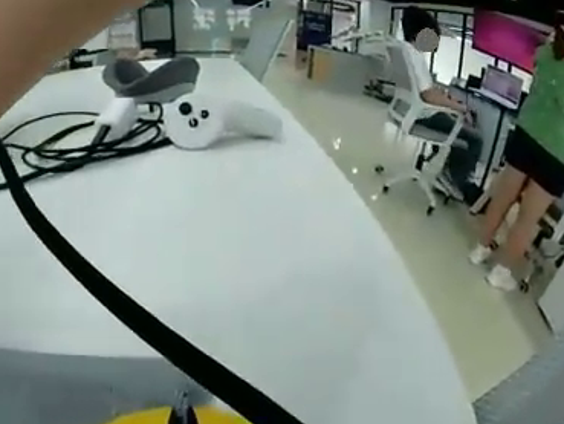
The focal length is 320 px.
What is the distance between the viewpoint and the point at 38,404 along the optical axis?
8.9cm

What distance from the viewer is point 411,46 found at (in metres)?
1.769

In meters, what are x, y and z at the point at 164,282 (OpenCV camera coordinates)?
(-0.065, 0.039, 0.169)

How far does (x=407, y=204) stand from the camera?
2.252 meters

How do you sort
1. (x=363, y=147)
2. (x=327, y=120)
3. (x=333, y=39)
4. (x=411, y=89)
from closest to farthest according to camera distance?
(x=411, y=89) → (x=363, y=147) → (x=327, y=120) → (x=333, y=39)

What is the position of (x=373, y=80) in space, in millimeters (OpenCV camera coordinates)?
(1847, -2477, 5637)

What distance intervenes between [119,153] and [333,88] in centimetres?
582.4

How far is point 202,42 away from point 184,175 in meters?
6.145

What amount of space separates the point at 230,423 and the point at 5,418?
101 millimetres

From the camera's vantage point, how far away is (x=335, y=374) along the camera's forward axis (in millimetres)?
137

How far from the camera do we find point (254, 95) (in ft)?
2.026

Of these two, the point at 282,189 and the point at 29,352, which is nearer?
the point at 29,352

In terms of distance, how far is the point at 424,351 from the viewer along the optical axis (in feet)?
0.512

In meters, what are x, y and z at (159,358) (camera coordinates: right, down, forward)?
(-0.053, 0.066, 0.127)

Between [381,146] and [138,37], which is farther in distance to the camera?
[138,37]

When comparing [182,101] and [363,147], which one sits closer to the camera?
[182,101]

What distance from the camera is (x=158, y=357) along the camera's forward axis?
0.417 feet

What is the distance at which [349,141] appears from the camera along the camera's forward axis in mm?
3163

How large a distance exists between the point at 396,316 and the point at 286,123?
1.136 feet

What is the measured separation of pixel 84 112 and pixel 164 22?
5940mm

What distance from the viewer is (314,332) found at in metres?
0.157

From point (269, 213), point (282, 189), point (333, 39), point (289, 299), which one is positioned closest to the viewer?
point (289, 299)

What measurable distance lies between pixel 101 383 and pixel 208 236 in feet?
0.394
